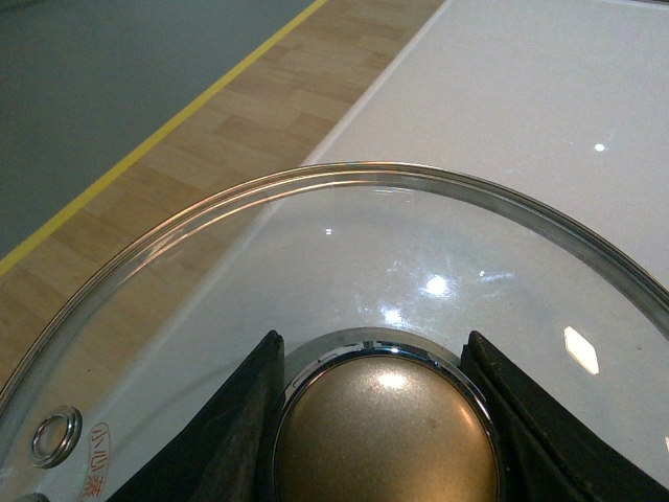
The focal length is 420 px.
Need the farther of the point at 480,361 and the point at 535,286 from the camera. The point at 535,286
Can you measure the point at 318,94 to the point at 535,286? ~65.2 inches
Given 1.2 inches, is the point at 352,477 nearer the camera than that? No
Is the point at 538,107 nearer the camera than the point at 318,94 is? Yes
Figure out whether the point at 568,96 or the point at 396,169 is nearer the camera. The point at 396,169
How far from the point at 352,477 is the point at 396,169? ~5.2 inches
